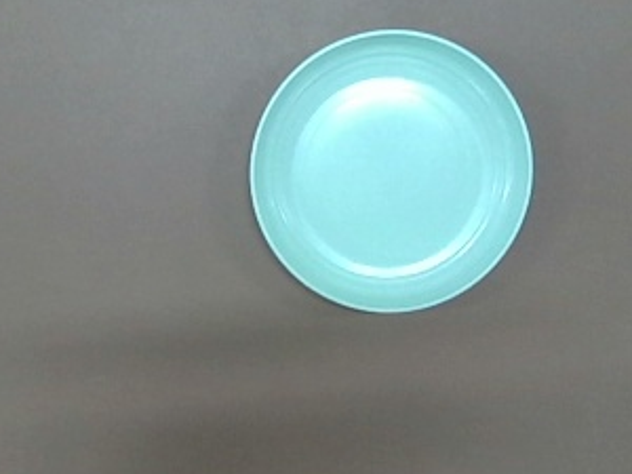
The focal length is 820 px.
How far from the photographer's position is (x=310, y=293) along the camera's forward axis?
60.8cm

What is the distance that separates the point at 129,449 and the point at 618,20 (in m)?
0.479

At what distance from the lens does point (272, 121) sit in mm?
569

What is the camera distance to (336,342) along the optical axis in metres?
0.614

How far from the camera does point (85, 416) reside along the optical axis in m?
0.611

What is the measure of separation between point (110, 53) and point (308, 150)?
0.157 meters

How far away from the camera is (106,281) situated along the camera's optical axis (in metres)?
0.599

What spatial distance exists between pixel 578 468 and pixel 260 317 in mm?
275

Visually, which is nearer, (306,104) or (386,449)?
(306,104)

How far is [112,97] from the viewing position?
0.583 metres

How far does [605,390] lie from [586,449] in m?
0.049

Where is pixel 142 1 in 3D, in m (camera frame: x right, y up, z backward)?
(-0.123, 0.166, -0.575)

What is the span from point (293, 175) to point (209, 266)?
9.2cm

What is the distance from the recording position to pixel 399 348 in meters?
0.617

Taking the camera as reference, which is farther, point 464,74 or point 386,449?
point 386,449

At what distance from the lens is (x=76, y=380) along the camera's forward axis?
23.91 inches

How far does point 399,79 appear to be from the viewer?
58.5cm

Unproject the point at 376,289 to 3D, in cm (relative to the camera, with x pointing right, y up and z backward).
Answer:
(4.3, -3.8, -59.4)

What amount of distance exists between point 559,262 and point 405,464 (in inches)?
7.59

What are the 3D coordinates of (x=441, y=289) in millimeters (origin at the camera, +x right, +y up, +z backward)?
(89, -38, -590)
